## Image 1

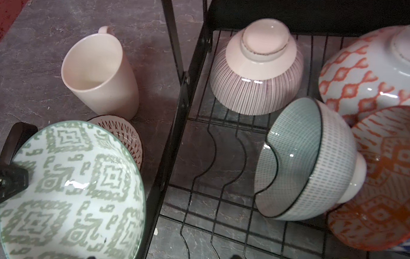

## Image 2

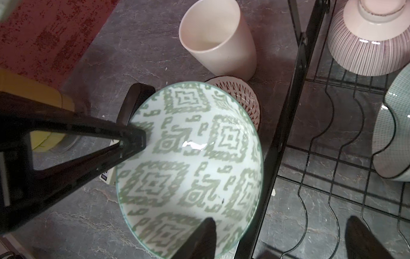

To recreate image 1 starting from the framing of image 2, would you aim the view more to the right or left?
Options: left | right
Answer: right
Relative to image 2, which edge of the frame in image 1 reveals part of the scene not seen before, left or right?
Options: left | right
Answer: right
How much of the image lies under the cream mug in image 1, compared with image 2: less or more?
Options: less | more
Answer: less
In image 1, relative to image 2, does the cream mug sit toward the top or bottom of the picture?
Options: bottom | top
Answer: bottom
